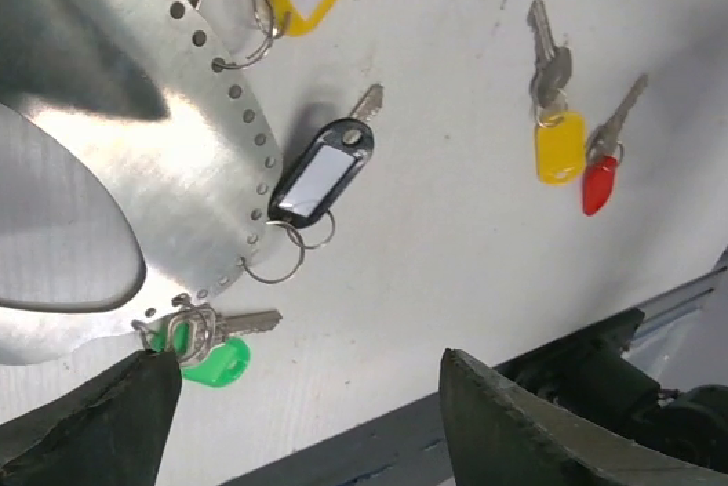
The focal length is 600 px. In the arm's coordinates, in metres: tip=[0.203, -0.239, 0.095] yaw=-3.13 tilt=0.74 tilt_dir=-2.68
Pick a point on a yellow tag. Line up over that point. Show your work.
Yellow tag: pixel (561, 131)
Going straight down, the gripper lands at: (184, 264)
Offset right in the image ≈ 0.183 m
Offset up in the image ≈ 0.008 m
Image right, in the arm's axes = (cos(yaw), sin(yaw)) = (cos(-3.13), sin(-3.13)) = (-1.000, -0.012)
Image up, in the arm's axes = (-sin(yaw), cos(yaw)) = (0.012, -1.000)
Move = offset right × image right + offset up × image up = 0.183 × (-1.000, -0.012) + 0.008 × (0.012, -1.000) = (-0.183, -0.010) m
New position = tip + move = (0.203, -0.239) + (-0.183, -0.010) = (0.020, -0.249) m
Length of the move = √((-0.183)² + (-0.010)²) = 0.183 m
Already lined up (within 0.02 m)? 0.183 ≥ 0.02, so no
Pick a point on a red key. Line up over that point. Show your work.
Red key: pixel (603, 170)
Going straight down, the gripper lands at: (184, 264)
Offset right in the image ≈ 0.232 m
Offset up in the image ≈ -0.023 m (measured parallel to the ground, though from here the point appears above the landing spot)
Image right, in the arm's axes = (cos(yaw), sin(yaw)) = (cos(-3.13), sin(-3.13)) = (-1.000, -0.012)
Image up, in the arm's axes = (-sin(yaw), cos(yaw)) = (0.012, -1.000)
Move = offset right × image right + offset up × image up = 0.232 × (-1.000, -0.012) + (-0.023) × (0.012, -1.000) = (-0.232, 0.020) m
New position = tip + move = (0.203, -0.239) + (-0.232, 0.020) = (-0.029, -0.219) m
Length of the move = √((-0.232)² + 0.020²) = 0.233 m
Already lined up (within 0.02 m)? 0.233 ≥ 0.02, so no
